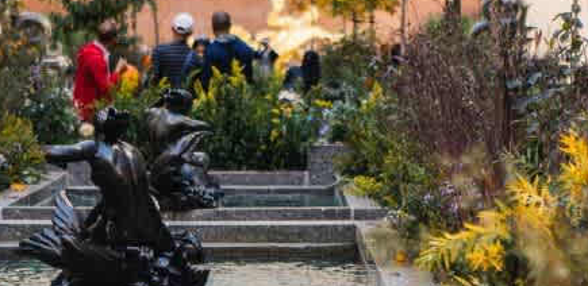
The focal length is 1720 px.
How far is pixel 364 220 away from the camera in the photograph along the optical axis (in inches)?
458

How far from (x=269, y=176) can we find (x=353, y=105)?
6.12ft

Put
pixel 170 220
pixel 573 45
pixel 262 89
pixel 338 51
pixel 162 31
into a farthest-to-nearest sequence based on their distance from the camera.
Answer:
pixel 162 31
pixel 338 51
pixel 262 89
pixel 170 220
pixel 573 45

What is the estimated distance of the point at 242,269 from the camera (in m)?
10.4

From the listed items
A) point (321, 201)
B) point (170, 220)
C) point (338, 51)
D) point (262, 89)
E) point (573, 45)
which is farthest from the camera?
point (338, 51)

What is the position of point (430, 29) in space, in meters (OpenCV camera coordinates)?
(1.19, -0.99, 15.08)

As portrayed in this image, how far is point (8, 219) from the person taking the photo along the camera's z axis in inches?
464

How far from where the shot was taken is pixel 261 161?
1625 centimetres

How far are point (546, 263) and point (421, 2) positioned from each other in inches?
1455

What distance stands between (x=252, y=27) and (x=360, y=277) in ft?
107

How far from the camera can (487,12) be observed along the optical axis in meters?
11.8

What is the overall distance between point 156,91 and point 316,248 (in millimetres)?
5621

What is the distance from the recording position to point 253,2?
138ft

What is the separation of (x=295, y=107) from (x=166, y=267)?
27.6 ft

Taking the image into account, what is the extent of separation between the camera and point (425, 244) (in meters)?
9.20

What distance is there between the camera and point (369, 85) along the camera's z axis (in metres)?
18.5

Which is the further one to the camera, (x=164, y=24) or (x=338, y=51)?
(x=164, y=24)

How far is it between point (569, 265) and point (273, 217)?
693 centimetres

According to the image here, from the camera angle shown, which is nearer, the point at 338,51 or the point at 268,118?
the point at 268,118

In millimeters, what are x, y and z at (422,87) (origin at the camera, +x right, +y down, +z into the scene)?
(840, -367, 11326)

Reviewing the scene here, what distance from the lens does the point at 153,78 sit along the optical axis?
56.6ft

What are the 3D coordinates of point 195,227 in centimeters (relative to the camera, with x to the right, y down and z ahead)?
(-64, 55, 1112)

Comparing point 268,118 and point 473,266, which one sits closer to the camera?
point 473,266
